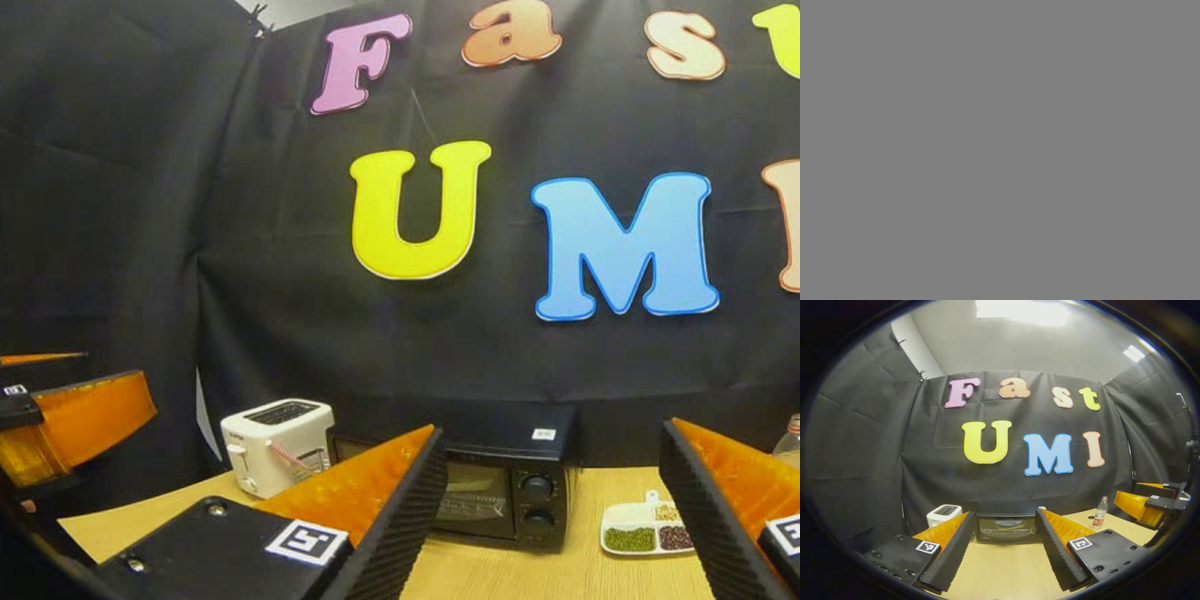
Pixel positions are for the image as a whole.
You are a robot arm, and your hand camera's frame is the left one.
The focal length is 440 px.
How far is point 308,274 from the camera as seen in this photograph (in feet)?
2.728

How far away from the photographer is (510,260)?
25.86 inches

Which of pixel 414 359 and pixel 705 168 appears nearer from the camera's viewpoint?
pixel 705 168

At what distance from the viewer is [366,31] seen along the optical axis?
0.797 meters

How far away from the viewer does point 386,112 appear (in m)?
0.762

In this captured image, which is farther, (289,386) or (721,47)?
(289,386)

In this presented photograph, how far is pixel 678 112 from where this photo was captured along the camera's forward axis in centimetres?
52.3

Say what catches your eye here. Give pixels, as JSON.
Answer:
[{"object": "food tray", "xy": [648, 531]}]

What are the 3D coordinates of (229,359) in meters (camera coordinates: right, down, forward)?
(-0.400, 0.159, 0.937)

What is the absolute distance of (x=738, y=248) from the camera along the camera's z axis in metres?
0.497

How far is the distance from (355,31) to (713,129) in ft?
2.618

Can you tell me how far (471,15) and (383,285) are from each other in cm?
62.9

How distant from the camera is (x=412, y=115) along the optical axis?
0.736 meters

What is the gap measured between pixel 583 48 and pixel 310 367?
0.840m

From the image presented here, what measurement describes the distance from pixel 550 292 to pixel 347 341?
0.379 meters

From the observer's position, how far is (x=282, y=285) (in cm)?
86.2

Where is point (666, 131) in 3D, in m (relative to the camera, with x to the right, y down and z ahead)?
(0.407, -0.305, 0.535)
